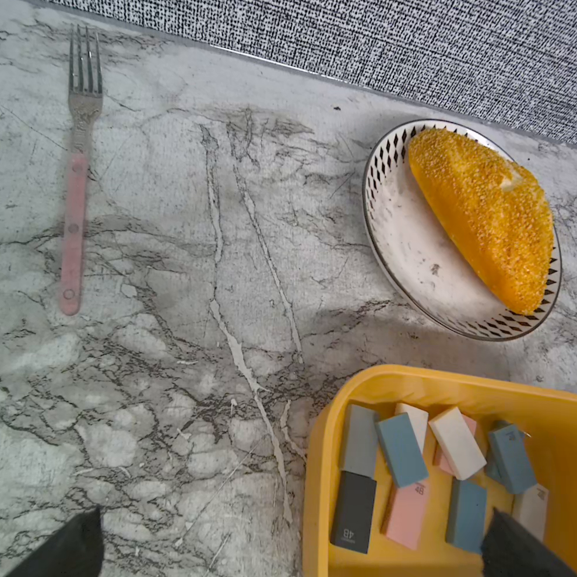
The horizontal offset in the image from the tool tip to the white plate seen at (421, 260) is 0.12 meters to the right.
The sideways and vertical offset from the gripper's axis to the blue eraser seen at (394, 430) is 0.08 meters to the right and 0.11 meters down.
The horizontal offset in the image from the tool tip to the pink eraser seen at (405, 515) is 0.08 meters to the right.
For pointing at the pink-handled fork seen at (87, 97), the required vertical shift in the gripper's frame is up.
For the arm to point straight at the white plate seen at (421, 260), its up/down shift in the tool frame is 0.03 meters down.
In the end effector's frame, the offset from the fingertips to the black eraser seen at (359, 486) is 0.05 meters to the right, 0.13 meters down and 0.12 meters forward.
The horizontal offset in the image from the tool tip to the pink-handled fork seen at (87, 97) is 0.15 meters to the left.
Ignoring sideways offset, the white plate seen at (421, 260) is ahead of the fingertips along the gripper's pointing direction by 0.26 meters.
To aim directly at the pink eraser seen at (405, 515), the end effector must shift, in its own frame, down.
